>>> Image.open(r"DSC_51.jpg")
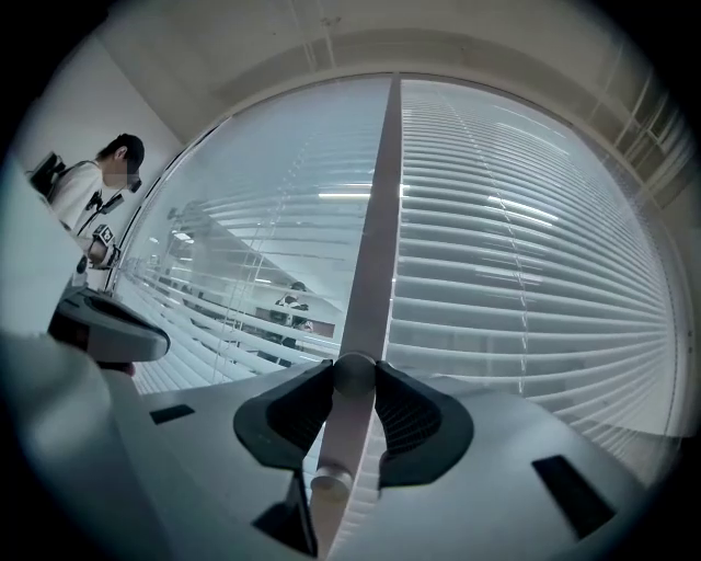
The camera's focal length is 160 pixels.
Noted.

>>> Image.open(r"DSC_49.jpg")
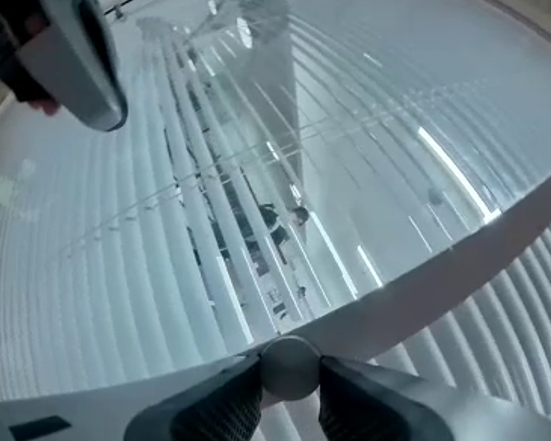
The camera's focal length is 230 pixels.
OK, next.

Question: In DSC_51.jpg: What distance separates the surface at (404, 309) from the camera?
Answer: 131 mm

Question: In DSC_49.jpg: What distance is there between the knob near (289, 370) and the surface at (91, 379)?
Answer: 161 mm

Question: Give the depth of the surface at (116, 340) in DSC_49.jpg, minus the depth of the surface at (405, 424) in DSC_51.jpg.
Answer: 68 mm

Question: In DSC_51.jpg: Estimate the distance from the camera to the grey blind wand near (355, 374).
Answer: 111 mm

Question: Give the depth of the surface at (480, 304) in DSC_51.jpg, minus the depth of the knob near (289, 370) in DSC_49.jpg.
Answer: 23 mm

